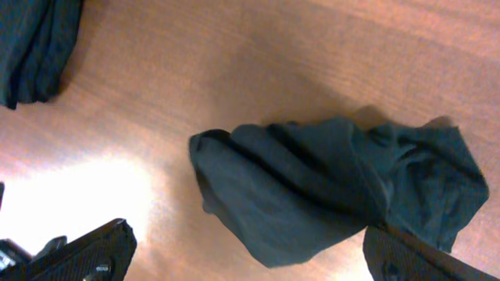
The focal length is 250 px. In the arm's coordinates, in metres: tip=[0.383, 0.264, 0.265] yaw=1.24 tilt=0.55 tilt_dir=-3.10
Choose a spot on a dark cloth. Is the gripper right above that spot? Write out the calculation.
Dark cloth: at (301, 183)
Spot straight below the gripper: (287, 182)
Gap right in the image ≈ 0.016 m
Gap up in the image ≈ -0.001 m
Image right, in the arm's axes = (cos(yaw), sin(yaw)) = (cos(1.24), sin(1.24)) = (0.325, 0.946)
Image up, in the arm's axes = (-sin(yaw), cos(yaw)) = (-0.946, 0.325)
Move = gap right × image right + gap up × image up = 0.016 × (0.325, 0.946) + (-0.001) × (-0.946, 0.325) = (0.006, 0.015) m
New position = tip + move = (0.383, 0.264) + (0.006, 0.015) = (0.389, 0.279) m
Distance to move = √(0.006² + 0.015²) = 0.016 m
Lined up (within 0.02 m)? 0.016 < 0.02, so yes
